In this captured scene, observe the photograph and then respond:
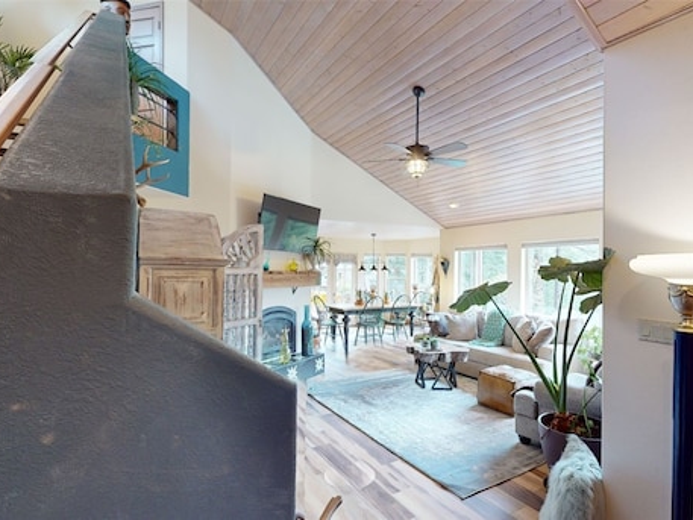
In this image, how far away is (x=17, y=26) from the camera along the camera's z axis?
4.50 m

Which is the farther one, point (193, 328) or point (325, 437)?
point (325, 437)

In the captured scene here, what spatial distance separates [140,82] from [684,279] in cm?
322

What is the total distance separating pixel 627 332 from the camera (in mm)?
1875

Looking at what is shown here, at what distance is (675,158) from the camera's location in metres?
1.67

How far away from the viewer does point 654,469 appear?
1.74 metres

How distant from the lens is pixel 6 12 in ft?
14.6

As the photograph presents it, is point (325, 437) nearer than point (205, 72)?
Yes

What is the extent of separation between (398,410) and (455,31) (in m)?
3.90

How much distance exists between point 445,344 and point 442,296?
2.86 m

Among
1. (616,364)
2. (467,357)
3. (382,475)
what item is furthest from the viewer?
(467,357)

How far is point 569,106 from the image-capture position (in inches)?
141

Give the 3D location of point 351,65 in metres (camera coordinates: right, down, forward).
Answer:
(0.08, -2.20, 4.38)

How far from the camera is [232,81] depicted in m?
5.13

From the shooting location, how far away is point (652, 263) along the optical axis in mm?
1395

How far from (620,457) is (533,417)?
1.45 m

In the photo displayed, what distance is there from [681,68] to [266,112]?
485 centimetres

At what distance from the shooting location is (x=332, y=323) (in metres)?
7.60

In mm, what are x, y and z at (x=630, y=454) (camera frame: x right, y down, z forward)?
(1493, 1022, 1846)

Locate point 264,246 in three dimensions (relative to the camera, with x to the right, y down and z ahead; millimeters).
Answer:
(-1065, -183, 5364)

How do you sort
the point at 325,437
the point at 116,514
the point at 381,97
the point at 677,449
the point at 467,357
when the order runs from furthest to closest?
the point at 467,357 → the point at 381,97 → the point at 325,437 → the point at 677,449 → the point at 116,514

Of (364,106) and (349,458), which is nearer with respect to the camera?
(349,458)

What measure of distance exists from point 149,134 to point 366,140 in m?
2.79
